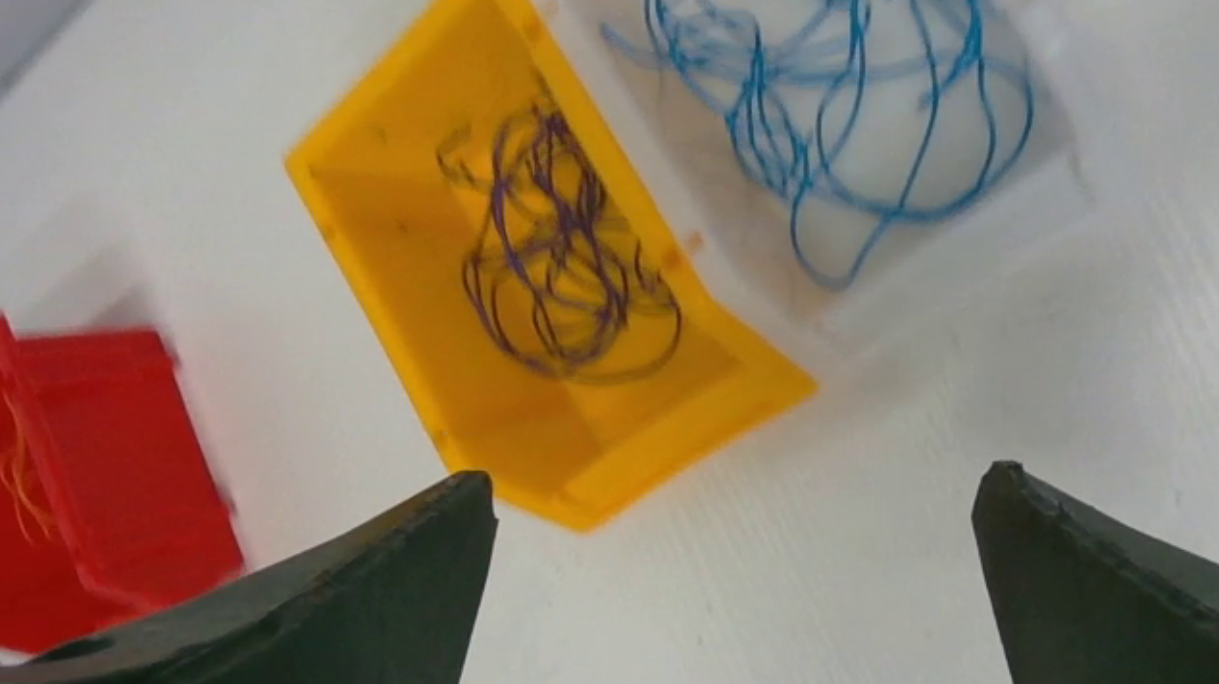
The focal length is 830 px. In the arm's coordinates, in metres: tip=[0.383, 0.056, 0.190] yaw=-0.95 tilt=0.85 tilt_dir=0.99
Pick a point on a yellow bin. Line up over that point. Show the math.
Yellow bin: pixel (579, 442)
Where the gripper would land: (910, 374)
Offset right in the picture ≈ -0.135 m
Offset up in the picture ≈ -0.032 m
Picture right, in the arm's axes = (cos(yaw), sin(yaw)) = (cos(-0.95), sin(-0.95)) = (0.582, -0.813)
Picture up, in the arm's axes = (-sin(yaw), cos(yaw)) = (0.813, 0.582)
Move = offset right × picture right + offset up × picture up = -0.135 × (0.582, -0.813) + (-0.032) × (0.813, 0.582) = (-0.105, 0.091) m
Goal = tip + move = (0.383, 0.056) + (-0.105, 0.091) = (0.278, 0.147) m
Length of the move = √((-0.105)² + 0.091²) = 0.139 m
Lined up before moving (within 0.02 m)? 0.139 ≥ 0.02, so no
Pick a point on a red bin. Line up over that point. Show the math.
Red bin: pixel (75, 504)
Where the gripper would land: (910, 374)
Offset right in the picture ≈ -0.380 m
Offset up in the picture ≈ -0.069 m
Picture right, in the arm's axes = (cos(yaw), sin(yaw)) = (cos(-0.95), sin(-0.95)) = (0.582, -0.813)
Picture up, in the arm's axes = (-sin(yaw), cos(yaw)) = (0.813, 0.582)
Move = offset right × picture right + offset up × picture up = -0.380 × (0.582, -0.813) + (-0.069) × (0.813, 0.582) = (-0.277, 0.269) m
Goal = tip + move = (0.383, 0.056) + (-0.277, 0.269) = (0.106, 0.325) m
Length of the move = √((-0.277)² + 0.269²) = 0.386 m
Lined up before moving (within 0.02 m)? 0.386 ≥ 0.02, so no
